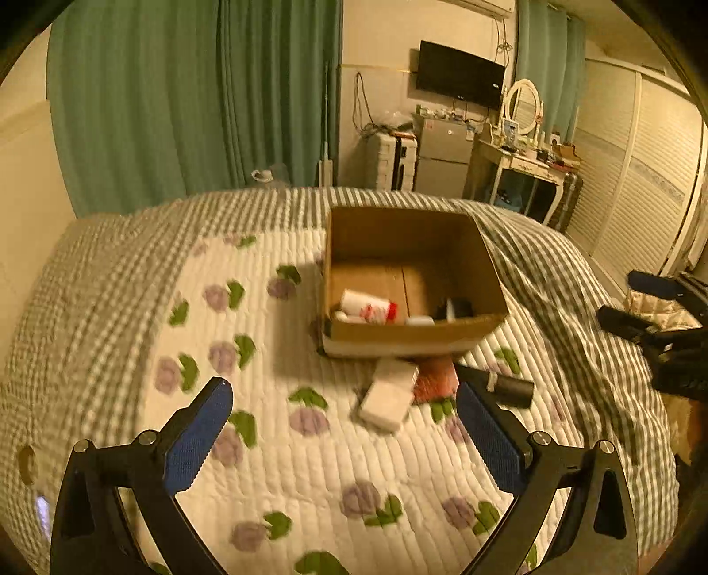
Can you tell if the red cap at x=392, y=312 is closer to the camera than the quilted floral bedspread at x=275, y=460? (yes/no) no
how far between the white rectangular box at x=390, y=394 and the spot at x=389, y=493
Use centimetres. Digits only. 11.6
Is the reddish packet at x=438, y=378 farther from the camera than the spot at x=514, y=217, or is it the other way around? spot at x=514, y=217
